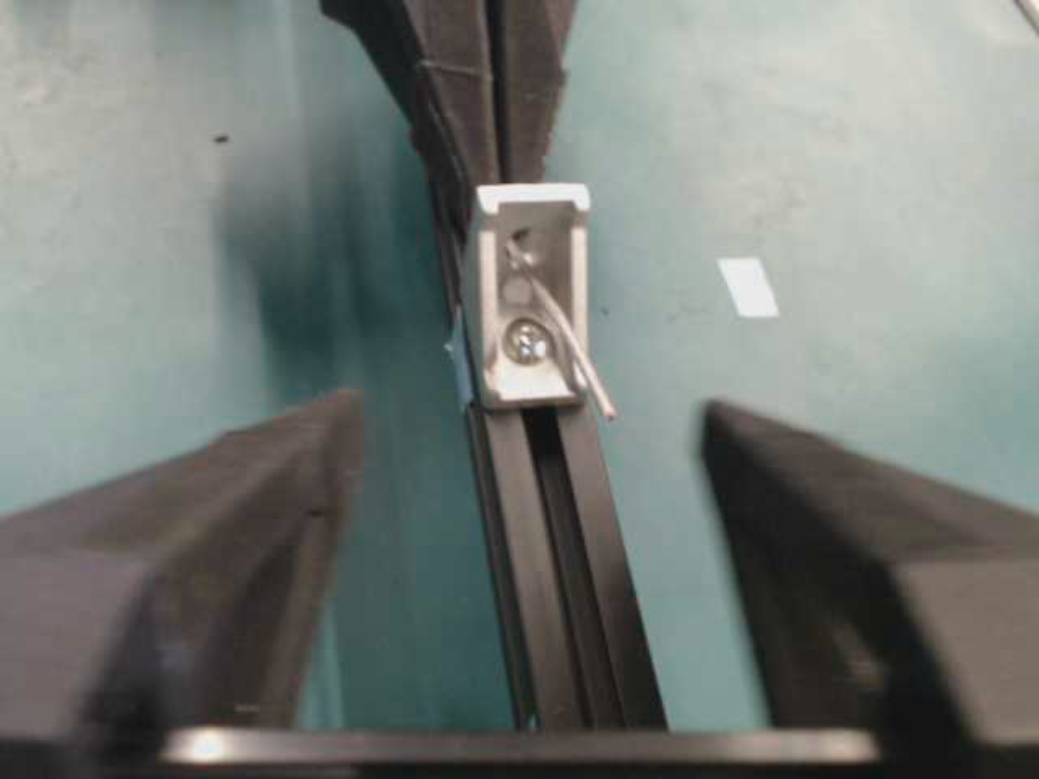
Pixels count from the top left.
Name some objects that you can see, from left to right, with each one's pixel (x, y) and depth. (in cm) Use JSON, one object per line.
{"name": "silver metal bracket", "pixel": [525, 279], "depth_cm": 18.6}
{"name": "white paper piece", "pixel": [752, 296], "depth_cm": 25.2}

